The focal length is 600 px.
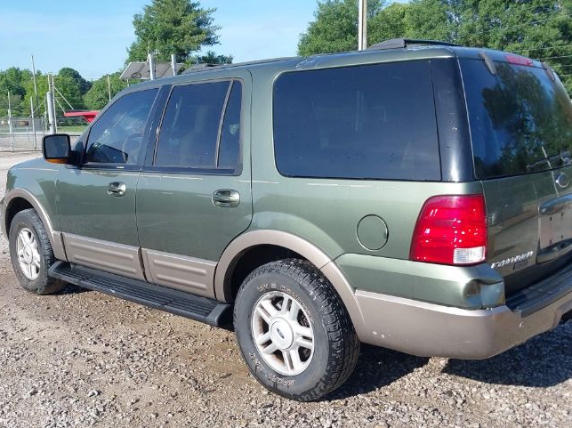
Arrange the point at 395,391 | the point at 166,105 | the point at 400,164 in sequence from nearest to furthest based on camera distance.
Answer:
the point at 400,164 → the point at 395,391 → the point at 166,105

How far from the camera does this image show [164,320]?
4937 millimetres

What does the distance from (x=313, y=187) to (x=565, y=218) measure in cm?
152

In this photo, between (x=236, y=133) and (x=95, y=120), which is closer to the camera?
(x=236, y=133)

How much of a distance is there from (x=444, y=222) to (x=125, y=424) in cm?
202

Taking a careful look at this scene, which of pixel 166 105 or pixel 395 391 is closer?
pixel 395 391

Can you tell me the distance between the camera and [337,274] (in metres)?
3.19

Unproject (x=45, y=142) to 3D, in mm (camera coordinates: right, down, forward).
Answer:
(-1865, -551, 4656)

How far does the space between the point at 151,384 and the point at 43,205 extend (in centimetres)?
229

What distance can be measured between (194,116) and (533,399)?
280 cm

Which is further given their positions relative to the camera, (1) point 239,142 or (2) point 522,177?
(1) point 239,142

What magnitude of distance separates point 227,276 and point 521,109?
1.99 m

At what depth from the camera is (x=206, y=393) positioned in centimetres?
362

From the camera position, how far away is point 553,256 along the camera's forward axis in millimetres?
3482

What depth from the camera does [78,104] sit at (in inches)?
3143

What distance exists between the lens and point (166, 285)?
4274 millimetres

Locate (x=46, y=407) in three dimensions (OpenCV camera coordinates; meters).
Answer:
(-1.39, 1.13, 3.43)

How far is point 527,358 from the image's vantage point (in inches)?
159

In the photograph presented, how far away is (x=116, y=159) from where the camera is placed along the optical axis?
183 inches

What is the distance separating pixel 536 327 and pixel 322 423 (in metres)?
1.25

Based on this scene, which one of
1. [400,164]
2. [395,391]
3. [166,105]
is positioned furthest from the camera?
[166,105]

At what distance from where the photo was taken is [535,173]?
128 inches

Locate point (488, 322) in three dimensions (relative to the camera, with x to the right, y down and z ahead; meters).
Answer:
(0.96, 0.52, 2.84)
